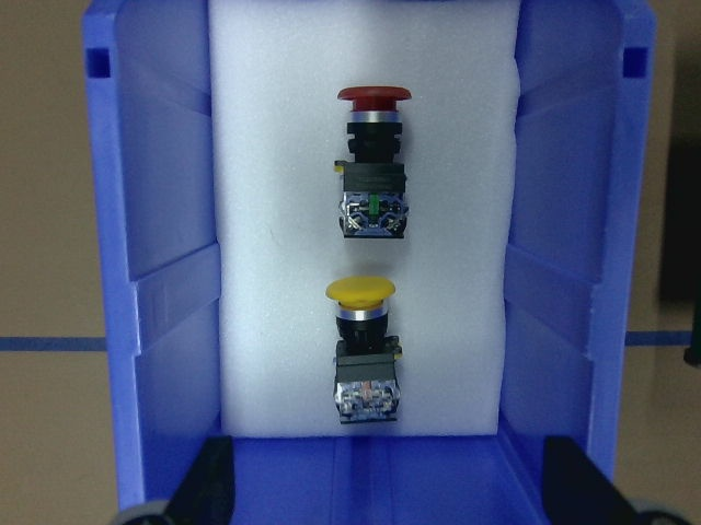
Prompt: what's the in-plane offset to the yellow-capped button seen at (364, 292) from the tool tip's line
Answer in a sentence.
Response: In the wrist camera view, aligning the jaws with the yellow-capped button seen at (364, 292) takes a move of 7 mm to the left and 28 mm up.

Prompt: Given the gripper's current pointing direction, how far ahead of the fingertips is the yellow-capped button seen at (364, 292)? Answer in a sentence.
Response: Measured along the approach axis, the fingertips are short of the yellow-capped button seen at (364, 292) by 125 mm.

